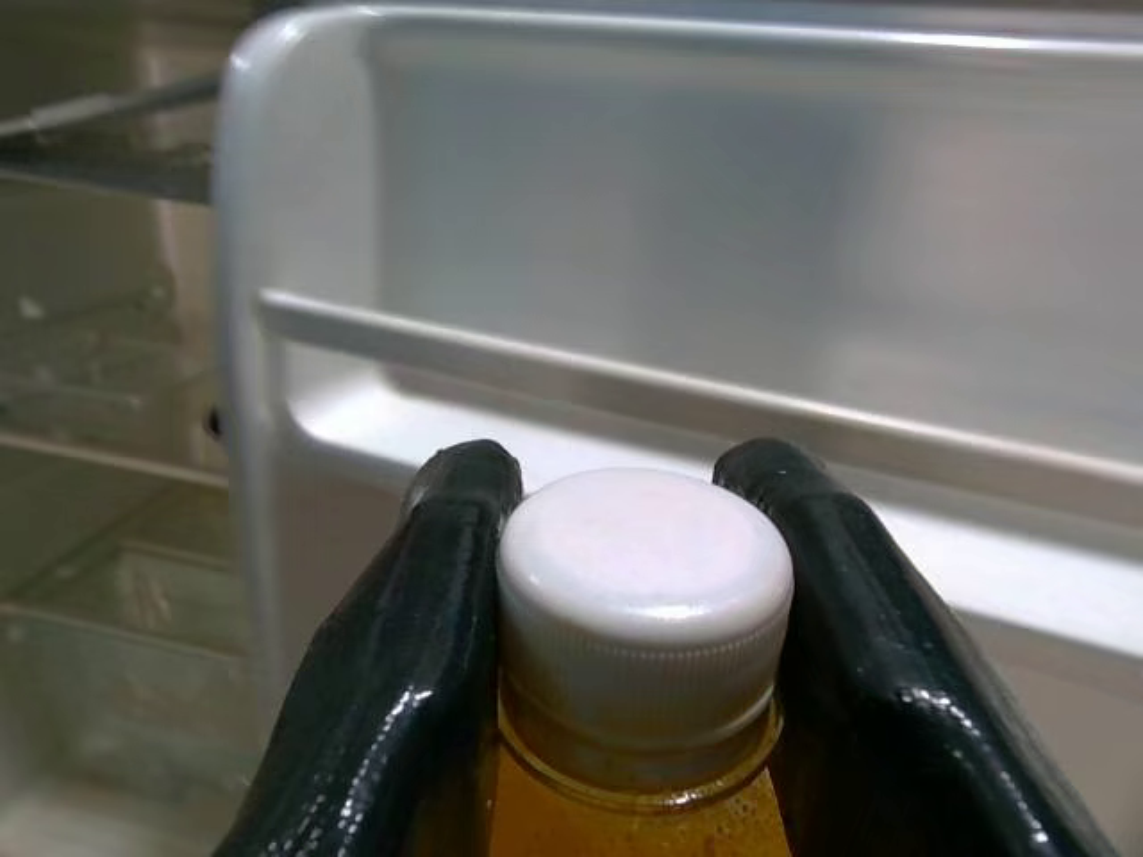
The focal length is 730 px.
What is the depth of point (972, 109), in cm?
17.6
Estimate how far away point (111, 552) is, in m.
0.792
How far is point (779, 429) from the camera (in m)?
0.175
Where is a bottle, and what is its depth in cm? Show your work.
Location: (649, 581)
Endpoints: (503, 662), (776, 666)
Span in the image = √((776 - 503)² + (666 - 662)²) = 273 px
True span ≈ 2.5 cm
Distance = focal length × true span / span in the image = 730 × 2.5 / 273 = 6.7 cm
